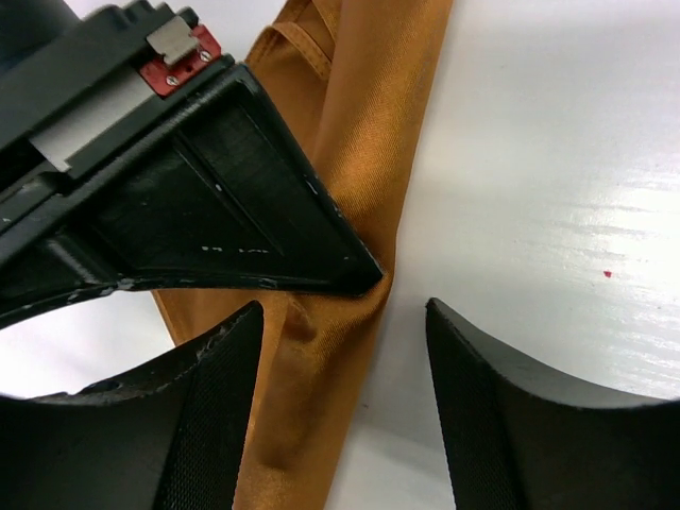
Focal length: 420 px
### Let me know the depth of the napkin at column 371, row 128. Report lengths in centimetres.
15.0cm.

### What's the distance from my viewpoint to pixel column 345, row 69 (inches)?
Depth: 6.2in.

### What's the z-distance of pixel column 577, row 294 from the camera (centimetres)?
I'd say 13.2cm.

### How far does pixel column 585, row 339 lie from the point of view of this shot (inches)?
Around 5.1in.

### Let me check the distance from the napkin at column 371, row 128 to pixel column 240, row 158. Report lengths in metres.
They're about 0.056m apart.

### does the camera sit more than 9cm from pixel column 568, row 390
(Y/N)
N

